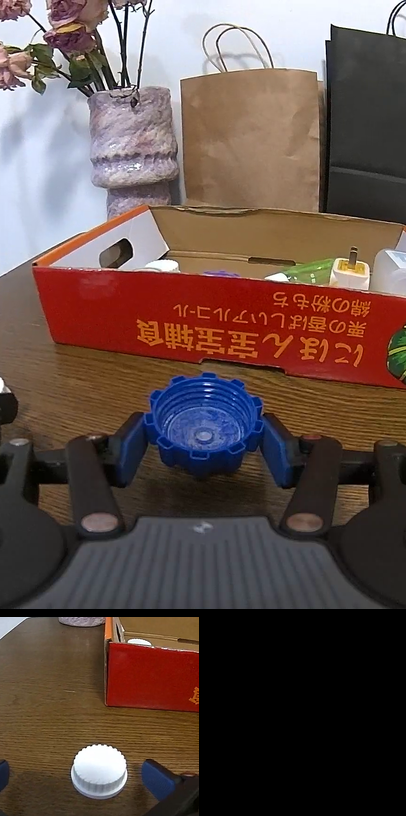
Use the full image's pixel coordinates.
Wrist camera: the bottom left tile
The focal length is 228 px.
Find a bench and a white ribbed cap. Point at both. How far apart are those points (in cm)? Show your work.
Bench: at (23, 691), depth ≈ 25.8 cm
White ribbed cap: at (99, 771), depth ≈ 14.8 cm
Gap across the image ≈ 9.8 cm
Depth gap = 25.8 - 14.8 = 11.0 cm
Total distance = √(gap across the image² + depth gap²) = √(9.8² + 11.0²) = 14.7 cm
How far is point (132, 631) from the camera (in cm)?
39.4
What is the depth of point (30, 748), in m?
0.189
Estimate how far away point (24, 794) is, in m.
0.153
